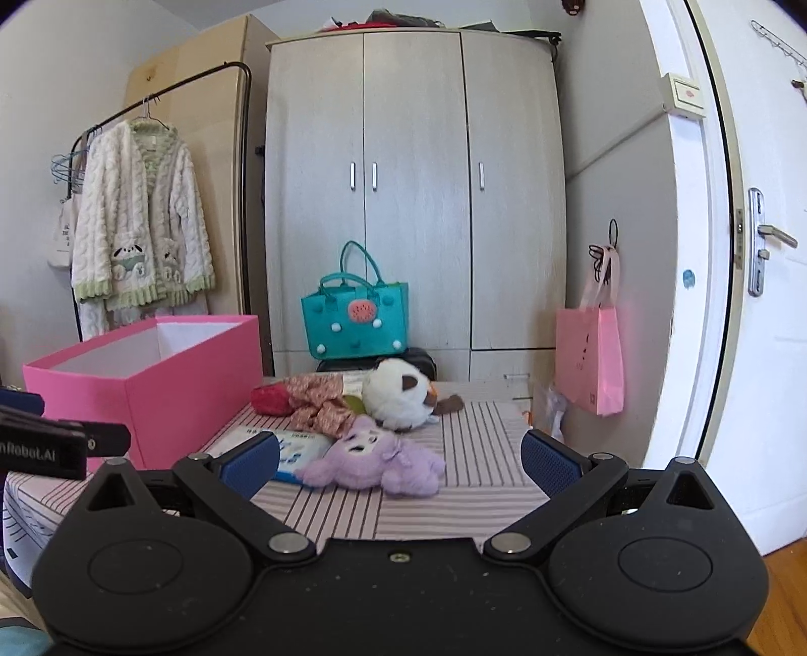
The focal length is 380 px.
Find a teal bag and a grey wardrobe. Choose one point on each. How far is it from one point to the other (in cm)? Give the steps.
Teal bag: at (362, 320), depth ≈ 103.3 cm
Grey wardrobe: at (413, 144), depth ≈ 108.0 cm
Offset across the image ≈ 59.3 cm
Depth offset = 108.0 - 103.3 = 4.7 cm
Distance = √(offset across the image² + depth offset²) = √(59.3² + 4.7²) = 59.5 cm
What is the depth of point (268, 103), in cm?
104.0
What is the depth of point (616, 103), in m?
0.68
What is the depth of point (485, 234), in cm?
115.0
